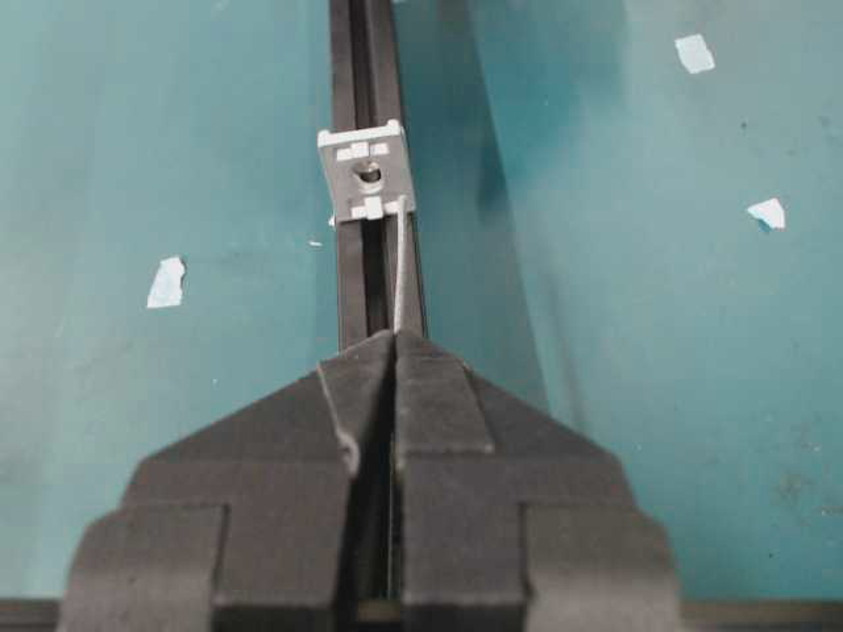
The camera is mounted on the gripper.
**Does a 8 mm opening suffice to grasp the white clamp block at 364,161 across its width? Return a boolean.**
False

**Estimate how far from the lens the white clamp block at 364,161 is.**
Around 7.8 in.

